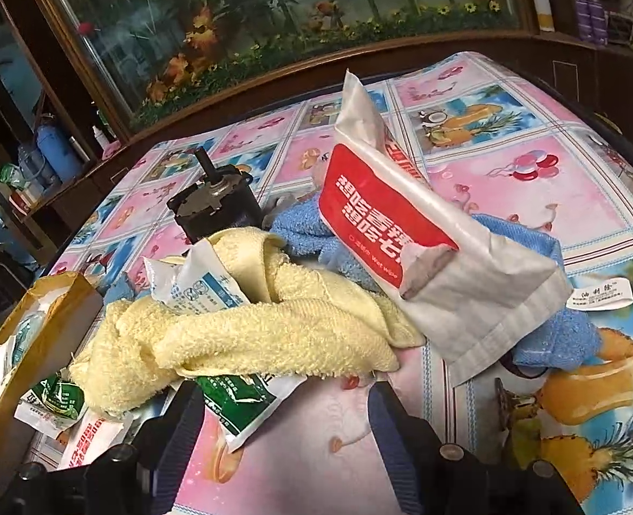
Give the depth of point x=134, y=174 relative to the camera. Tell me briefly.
In camera coordinates, point x=134, y=174 has a depth of 55.8 cm.

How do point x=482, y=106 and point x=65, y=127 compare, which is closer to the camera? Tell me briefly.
Looking at point x=482, y=106 and point x=65, y=127, the camera sits closer to point x=482, y=106.

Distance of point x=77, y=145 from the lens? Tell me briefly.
From where the picture was taken, point x=77, y=145 is about 131.7 cm away.

